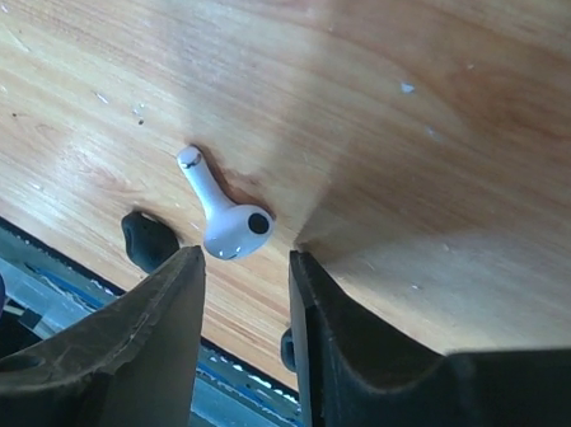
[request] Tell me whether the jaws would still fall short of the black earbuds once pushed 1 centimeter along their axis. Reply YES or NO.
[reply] YES.
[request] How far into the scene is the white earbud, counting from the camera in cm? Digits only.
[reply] 13.7
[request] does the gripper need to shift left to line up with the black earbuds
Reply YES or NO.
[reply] YES.
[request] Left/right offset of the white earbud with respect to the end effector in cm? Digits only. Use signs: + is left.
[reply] 0.5
